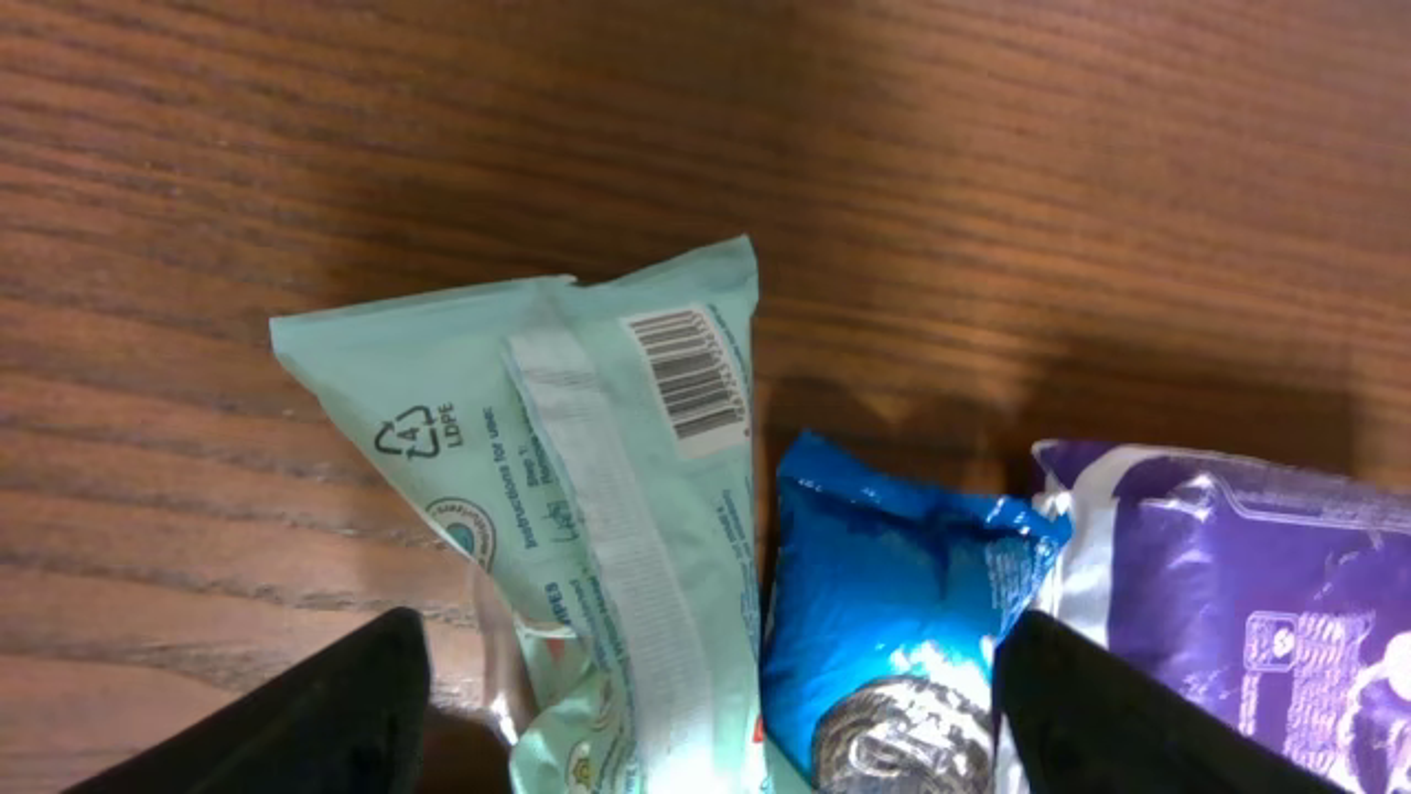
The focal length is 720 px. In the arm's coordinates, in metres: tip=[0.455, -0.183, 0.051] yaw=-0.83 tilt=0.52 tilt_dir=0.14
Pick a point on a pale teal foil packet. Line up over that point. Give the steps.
Pale teal foil packet: pixel (536, 398)
Going straight down, the gripper lands at: (693, 637)
Error right in the picture: about -0.021 m
Error up in the picture: about 0.034 m
Picture right, in the arm's axes = (cos(yaw), sin(yaw)) = (cos(-0.83), sin(-0.83)) = (0.675, -0.738)
Picture up, in the arm's axes = (-sin(yaw), cos(yaw)) = (0.738, 0.675)
Move = error right * picture right + error up * picture up = -0.021 * (0.675, -0.738) + 0.034 * (0.738, 0.675) = (0.011, 0.038) m
Goal = tip + move = (0.455, -0.183) + (0.011, 0.038) = (0.466, -0.145) m
Distance to move = sqrt(0.011^2 + 0.038^2) = 0.040 m
Lined up before the move (within 0.02 m)? 0.040 >= 0.02, so no
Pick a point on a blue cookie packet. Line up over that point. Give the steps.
Blue cookie packet: pixel (913, 561)
Going straight down, the gripper lands at: (693, 637)
Error right in the picture: about 0.051 m
Error up in the picture: about 0.001 m
Picture right, in the arm's axes = (cos(yaw), sin(yaw)) = (cos(-0.83), sin(-0.83)) = (0.675, -0.738)
Picture up, in the arm's axes = (-sin(yaw), cos(yaw)) = (0.738, 0.675)
Move = error right * picture right + error up * picture up = 0.051 * (0.675, -0.738) + 0.001 * (0.738, 0.675) = (0.035, -0.037) m
Goal = tip + move = (0.455, -0.183) + (0.035, -0.037) = (0.490, -0.220) m
Distance to move = sqrt(0.035^2 + (-0.037)^2) = 0.051 m
Lined up before the move (within 0.02 m)? 0.051 >= 0.02, so no
